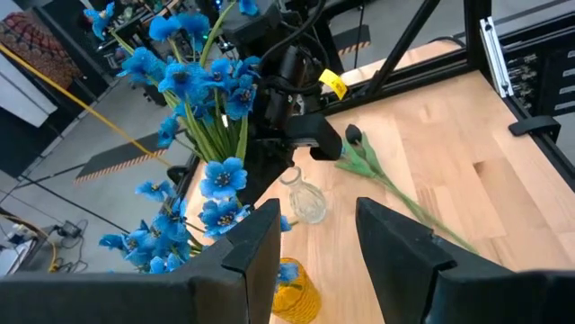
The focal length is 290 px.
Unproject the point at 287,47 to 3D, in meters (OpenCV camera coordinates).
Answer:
(-0.002, -0.132, 0.326)

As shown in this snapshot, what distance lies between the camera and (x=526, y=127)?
0.461 meters

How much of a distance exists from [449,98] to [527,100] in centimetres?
20.8

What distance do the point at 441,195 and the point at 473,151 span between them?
0.336 feet

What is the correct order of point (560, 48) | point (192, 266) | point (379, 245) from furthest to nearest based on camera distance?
point (560, 48) → point (379, 245) → point (192, 266)

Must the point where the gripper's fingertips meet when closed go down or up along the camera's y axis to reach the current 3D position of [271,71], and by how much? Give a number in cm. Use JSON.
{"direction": "up", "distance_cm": 12.5}

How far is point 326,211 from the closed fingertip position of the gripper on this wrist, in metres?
0.423

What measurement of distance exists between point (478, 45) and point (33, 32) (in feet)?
19.806

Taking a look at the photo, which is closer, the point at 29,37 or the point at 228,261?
the point at 228,261

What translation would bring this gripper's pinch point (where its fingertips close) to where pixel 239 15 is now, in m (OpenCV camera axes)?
(-0.059, -0.164, 0.173)

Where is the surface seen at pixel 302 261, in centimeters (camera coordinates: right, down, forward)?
(2.1, 15.8, 47.7)

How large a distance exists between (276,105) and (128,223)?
256.4cm

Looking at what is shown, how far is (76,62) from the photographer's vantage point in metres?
4.860

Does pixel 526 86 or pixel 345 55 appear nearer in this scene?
pixel 526 86

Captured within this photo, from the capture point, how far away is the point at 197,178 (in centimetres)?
77.9

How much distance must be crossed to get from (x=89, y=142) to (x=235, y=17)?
502.0 centimetres

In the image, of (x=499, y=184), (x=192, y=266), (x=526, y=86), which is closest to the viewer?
(x=192, y=266)

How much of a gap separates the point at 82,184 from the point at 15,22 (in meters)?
2.982

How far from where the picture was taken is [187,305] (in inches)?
1.43

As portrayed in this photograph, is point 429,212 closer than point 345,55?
Yes

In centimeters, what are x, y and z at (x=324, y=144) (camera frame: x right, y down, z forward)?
(3.4, -2.0, 28.7)

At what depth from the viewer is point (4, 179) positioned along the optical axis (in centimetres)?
414.2

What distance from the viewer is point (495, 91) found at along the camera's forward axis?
1.801 ft

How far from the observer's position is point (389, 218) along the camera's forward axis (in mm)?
84

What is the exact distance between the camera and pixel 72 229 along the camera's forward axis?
2.661 meters

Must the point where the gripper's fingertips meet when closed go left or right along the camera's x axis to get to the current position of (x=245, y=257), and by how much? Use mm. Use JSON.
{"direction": "left", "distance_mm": 20}

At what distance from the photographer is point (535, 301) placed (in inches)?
1.43
